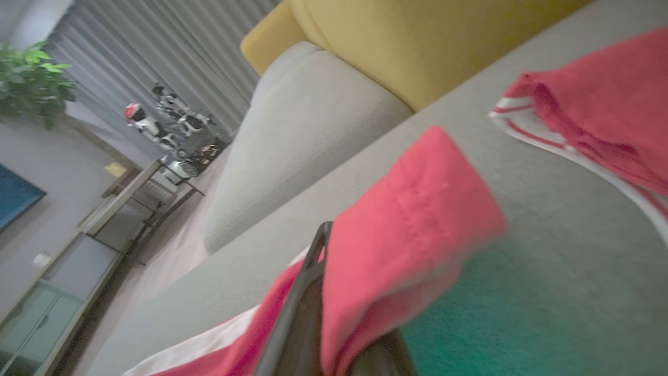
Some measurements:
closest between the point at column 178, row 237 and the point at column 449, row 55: The point at column 449, row 55.
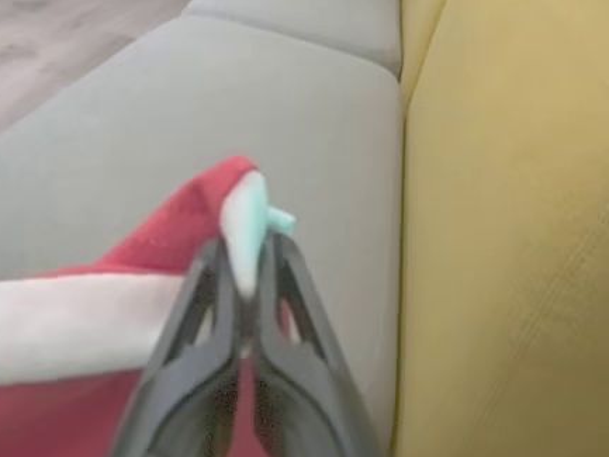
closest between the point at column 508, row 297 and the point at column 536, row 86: The point at column 508, row 297.
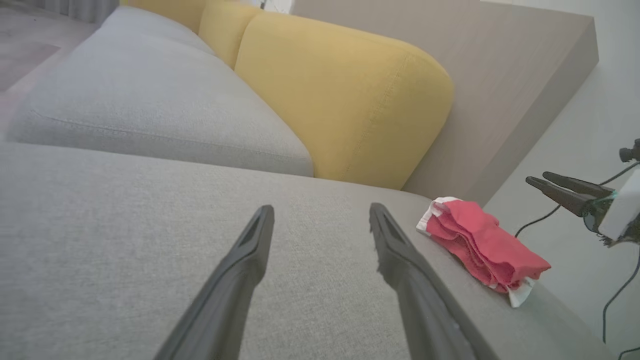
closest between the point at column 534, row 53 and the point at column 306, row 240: The point at column 306, row 240.
